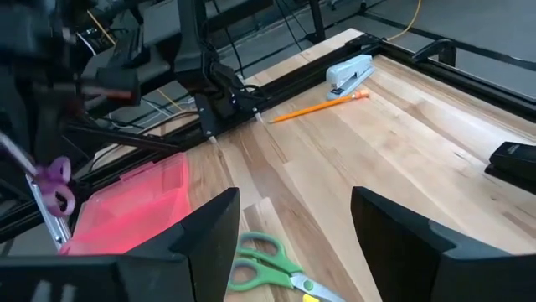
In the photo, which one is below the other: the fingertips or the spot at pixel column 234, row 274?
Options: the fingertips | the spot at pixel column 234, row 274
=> the spot at pixel column 234, row 274
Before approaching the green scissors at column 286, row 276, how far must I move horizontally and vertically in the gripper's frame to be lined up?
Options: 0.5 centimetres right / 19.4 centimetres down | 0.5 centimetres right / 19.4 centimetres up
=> 0.5 centimetres right / 19.4 centimetres down
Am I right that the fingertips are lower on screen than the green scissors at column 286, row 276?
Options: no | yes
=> no
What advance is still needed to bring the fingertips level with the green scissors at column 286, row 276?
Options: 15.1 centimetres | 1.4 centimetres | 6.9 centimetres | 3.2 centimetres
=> 15.1 centimetres
